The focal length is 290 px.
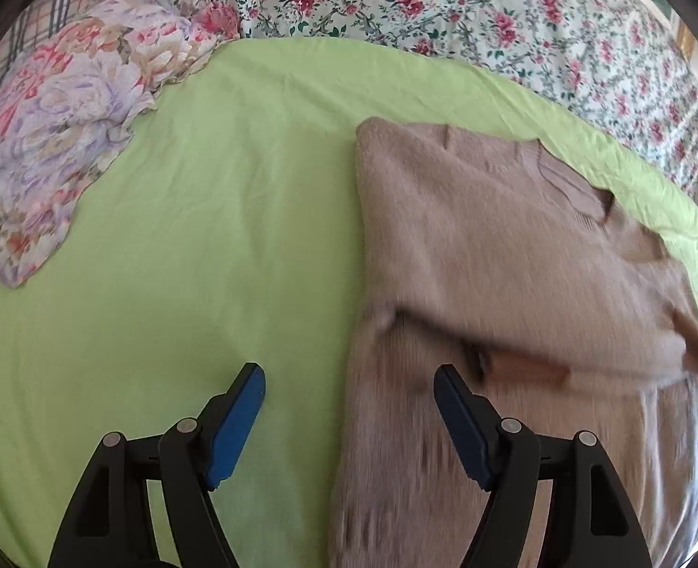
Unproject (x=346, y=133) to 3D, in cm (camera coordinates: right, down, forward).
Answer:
(-0.2, -12.7, 21.9)

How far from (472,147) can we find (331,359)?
219 millimetres

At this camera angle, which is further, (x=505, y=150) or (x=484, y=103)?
(x=484, y=103)

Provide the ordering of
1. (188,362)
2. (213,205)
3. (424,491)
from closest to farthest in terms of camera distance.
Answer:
(424,491)
(188,362)
(213,205)

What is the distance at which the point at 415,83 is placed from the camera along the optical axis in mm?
265

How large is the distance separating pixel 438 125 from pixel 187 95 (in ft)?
0.904

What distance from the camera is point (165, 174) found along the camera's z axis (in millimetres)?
188

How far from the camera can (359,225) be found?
0.581 feet

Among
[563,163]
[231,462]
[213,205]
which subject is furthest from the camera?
[563,163]

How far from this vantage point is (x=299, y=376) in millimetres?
128

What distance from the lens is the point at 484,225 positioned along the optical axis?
0.169m

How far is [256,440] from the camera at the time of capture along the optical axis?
11.0 cm

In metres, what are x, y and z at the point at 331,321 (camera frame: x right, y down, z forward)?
(-0.009, 0.019, 0.145)

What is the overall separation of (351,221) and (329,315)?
0.211ft

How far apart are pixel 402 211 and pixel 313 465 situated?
0.138 m

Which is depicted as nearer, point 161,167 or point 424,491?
point 424,491

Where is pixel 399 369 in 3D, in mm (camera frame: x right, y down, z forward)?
(23, 39, 126)

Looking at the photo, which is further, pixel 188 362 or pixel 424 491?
pixel 188 362

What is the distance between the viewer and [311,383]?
0.418 feet

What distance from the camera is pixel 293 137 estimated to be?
0.213 meters

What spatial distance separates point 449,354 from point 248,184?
16.7 centimetres

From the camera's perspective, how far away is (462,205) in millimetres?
173

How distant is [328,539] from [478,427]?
0.274 feet
